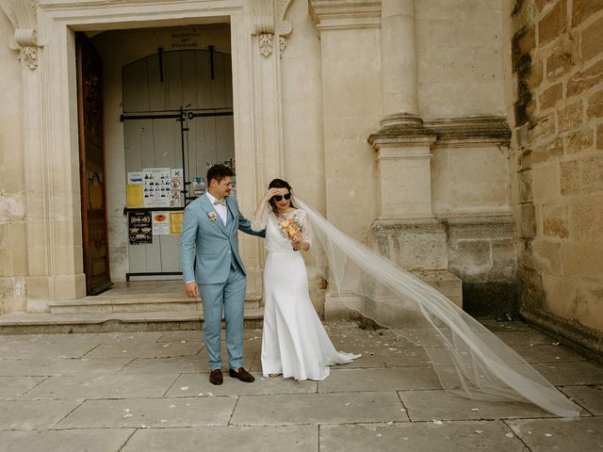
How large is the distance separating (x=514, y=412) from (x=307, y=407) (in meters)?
1.47

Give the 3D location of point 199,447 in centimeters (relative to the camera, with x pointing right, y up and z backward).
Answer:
(-64, -139, -320)

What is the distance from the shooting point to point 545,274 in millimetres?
5824

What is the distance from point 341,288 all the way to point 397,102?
8.87 ft

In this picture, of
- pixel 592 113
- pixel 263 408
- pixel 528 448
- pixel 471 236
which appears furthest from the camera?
pixel 471 236

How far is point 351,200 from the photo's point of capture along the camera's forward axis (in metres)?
6.67

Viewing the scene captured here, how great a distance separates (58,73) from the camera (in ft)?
22.9

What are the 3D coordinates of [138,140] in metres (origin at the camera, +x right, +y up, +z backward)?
(-2.88, 1.51, -9.05)

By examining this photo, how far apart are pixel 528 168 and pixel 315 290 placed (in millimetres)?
3036

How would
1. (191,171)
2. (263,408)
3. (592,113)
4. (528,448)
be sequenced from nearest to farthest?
(528,448)
(263,408)
(592,113)
(191,171)

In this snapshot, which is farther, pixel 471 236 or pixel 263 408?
pixel 471 236

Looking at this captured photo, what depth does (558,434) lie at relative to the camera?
3.24 metres

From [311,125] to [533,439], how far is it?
4725 millimetres

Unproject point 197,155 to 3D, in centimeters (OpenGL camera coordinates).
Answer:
(-184, 124, -902)

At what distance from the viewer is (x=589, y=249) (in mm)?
4957

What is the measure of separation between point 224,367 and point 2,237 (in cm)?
415

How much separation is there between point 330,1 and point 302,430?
5.25m

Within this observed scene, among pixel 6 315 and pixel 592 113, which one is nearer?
pixel 592 113

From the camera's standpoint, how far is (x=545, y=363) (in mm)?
4715

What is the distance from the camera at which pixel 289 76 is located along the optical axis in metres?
6.86

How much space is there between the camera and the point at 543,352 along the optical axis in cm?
505

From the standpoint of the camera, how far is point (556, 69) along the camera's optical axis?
544 cm

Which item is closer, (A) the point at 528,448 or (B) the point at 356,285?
(A) the point at 528,448
